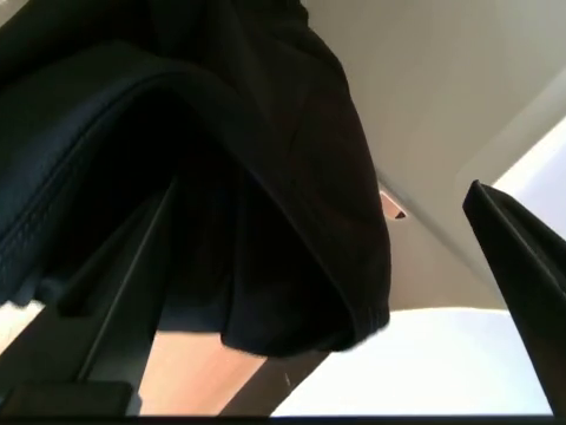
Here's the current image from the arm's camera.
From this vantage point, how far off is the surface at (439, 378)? Roughly 0.513 metres.
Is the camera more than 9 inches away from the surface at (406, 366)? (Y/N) Y.
